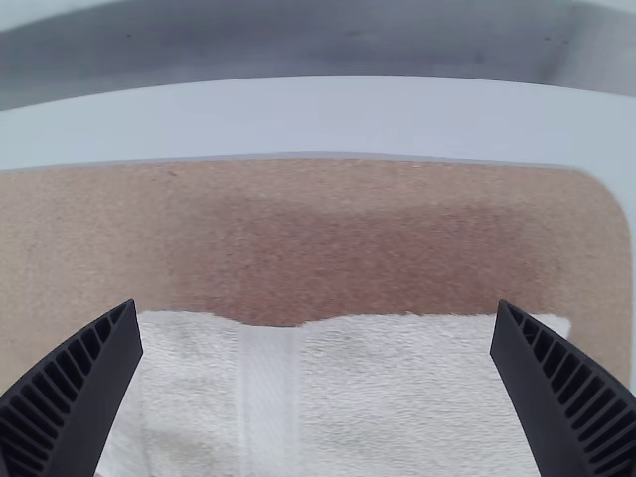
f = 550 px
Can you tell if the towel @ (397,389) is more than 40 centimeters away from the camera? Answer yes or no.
No.
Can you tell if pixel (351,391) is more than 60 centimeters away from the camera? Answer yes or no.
No.
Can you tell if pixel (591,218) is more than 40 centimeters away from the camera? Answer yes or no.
No.
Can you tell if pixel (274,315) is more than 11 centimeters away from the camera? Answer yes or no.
Yes.
